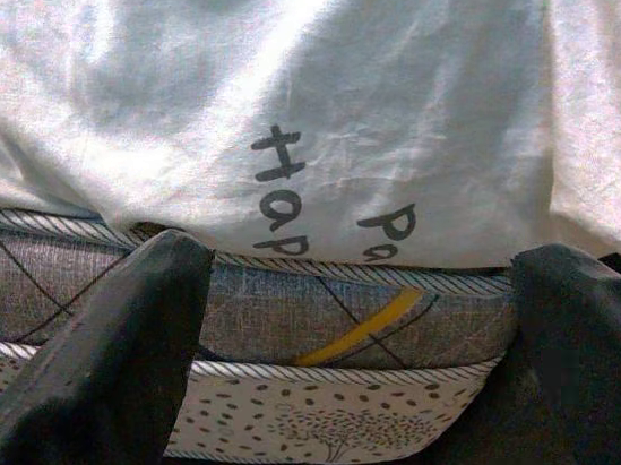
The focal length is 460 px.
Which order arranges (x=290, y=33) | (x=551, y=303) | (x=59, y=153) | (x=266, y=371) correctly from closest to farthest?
(x=551, y=303) → (x=290, y=33) → (x=59, y=153) → (x=266, y=371)

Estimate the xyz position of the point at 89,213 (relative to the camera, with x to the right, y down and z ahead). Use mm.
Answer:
(-98, -9, 206)

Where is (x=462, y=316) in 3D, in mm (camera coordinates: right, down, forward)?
(77, 42, 229)

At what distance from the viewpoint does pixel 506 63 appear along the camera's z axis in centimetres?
15.0

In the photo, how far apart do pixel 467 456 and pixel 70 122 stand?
1.078 ft

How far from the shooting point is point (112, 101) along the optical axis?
16.7cm

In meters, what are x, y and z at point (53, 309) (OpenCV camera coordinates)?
(-0.121, 0.036, 0.220)

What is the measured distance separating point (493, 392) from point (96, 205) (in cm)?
24.4

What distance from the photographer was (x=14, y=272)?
212 millimetres

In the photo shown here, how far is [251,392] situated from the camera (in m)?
0.254

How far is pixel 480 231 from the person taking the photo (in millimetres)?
186

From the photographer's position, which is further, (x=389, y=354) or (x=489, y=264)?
(x=389, y=354)

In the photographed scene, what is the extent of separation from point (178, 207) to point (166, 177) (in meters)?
0.012

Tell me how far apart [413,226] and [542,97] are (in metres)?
0.065

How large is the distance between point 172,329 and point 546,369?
7.0 centimetres

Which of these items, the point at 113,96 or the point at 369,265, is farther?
the point at 369,265

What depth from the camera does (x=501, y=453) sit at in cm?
31.3

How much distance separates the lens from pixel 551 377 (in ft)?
0.278

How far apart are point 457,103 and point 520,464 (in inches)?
11.25

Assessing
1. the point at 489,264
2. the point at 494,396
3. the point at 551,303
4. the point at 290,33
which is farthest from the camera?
the point at 494,396

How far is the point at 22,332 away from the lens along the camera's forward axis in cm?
22.7

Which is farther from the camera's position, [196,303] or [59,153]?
[59,153]

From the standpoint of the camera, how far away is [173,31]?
0.155 metres
